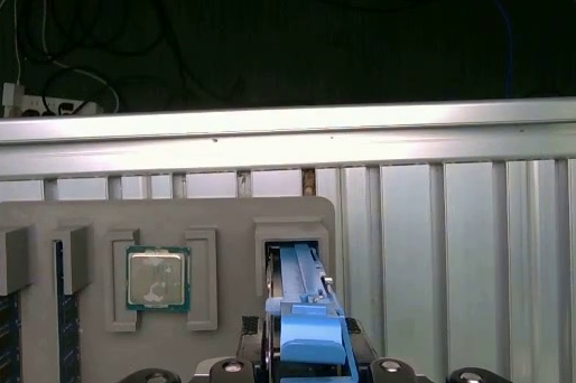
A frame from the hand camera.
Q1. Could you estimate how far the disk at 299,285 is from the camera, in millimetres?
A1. 169mm

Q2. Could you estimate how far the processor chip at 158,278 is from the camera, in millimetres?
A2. 253mm

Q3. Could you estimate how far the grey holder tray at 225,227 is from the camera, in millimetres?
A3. 265mm

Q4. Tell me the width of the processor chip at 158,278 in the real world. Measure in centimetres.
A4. 3.6cm

